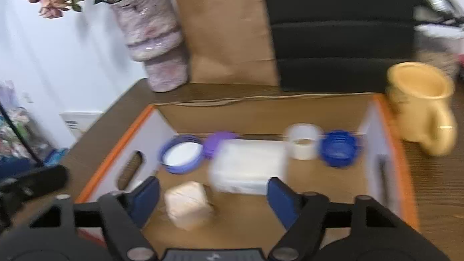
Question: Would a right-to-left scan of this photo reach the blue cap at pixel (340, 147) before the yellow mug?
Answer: No

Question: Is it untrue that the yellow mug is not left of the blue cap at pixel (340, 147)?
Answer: No

